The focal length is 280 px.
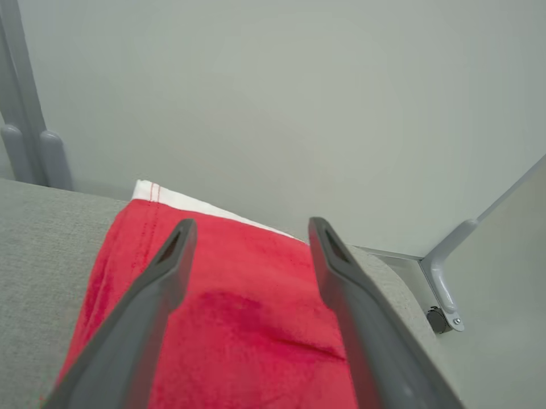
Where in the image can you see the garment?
(242, 318)

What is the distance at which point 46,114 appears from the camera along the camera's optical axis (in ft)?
1.466

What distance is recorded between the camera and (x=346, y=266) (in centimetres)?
8.4

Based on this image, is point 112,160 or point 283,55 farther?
point 112,160

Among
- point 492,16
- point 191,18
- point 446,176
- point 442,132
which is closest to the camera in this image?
point 191,18

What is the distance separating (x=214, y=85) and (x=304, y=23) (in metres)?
0.165

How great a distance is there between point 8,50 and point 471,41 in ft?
2.305

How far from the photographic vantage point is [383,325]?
0.067 meters

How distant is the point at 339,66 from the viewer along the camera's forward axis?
465 mm

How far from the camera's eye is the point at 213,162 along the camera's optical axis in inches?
22.13

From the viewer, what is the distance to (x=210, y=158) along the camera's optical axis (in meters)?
0.554

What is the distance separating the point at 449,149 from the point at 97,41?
0.669m

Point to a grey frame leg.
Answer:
[439,282]

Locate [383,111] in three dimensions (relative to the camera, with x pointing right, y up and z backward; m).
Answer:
(0.197, 0.168, -0.529)

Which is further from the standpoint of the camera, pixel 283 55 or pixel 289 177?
pixel 289 177

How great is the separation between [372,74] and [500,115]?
278 millimetres

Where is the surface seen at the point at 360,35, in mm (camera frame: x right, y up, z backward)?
(133, 257, -438)

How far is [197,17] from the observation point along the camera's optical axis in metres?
0.391

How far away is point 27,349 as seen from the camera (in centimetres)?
15.3
